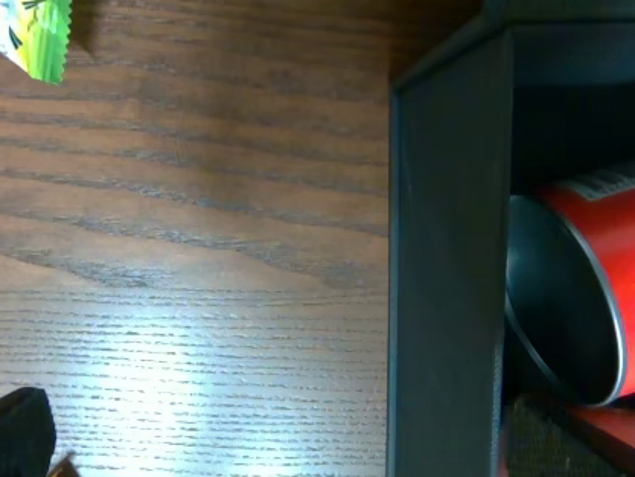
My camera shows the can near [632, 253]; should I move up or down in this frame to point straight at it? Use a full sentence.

The gripper, to aim squarely at the can near [632, 253], must move in the image up.

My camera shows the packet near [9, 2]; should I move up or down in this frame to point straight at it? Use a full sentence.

The gripper, to aim squarely at the packet near [9, 2], must move in the image up.

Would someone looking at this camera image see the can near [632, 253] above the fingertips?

Yes.

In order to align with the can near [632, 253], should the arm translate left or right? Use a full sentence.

For alignment with the can near [632, 253], the direction of travel is right.

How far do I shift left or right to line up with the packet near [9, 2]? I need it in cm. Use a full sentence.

Centering the tool tip on the packet near [9, 2] calls for a sideways translation of 7.7 centimeters to the left.

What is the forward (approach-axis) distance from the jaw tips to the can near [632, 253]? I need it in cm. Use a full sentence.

The approach-axis offset between the TCP and the can near [632, 253] is 4.1 centimeters.

